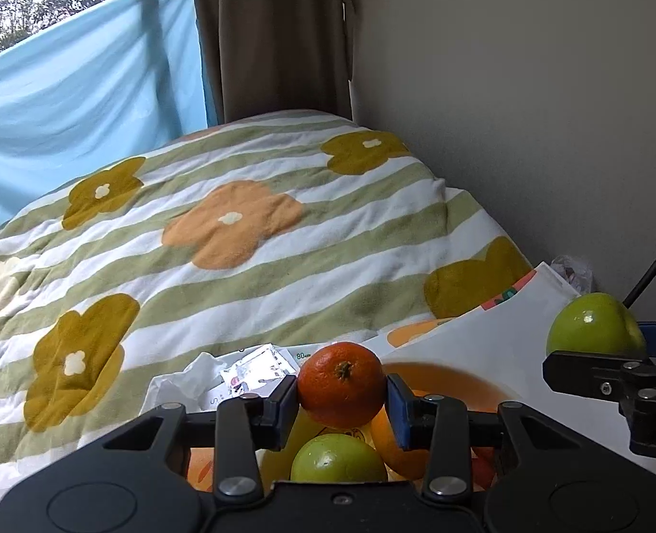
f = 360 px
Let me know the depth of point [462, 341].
Maybe 28.1 centimeters.
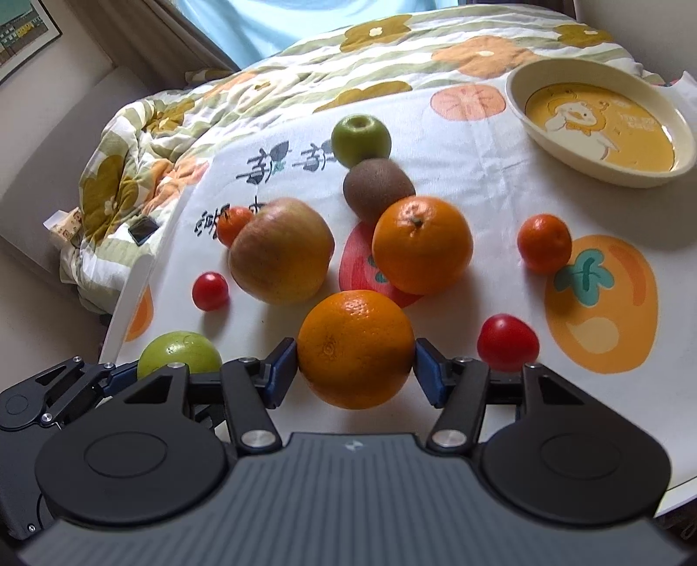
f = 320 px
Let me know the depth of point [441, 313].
Maybe 19.6 centimeters.
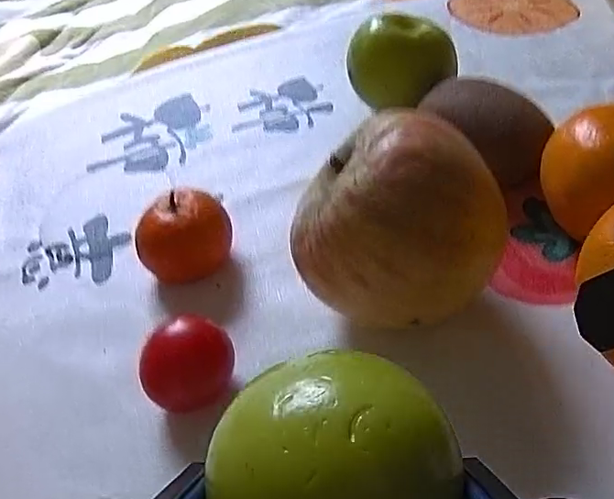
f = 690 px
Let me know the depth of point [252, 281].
Maybe 27.1 centimeters.
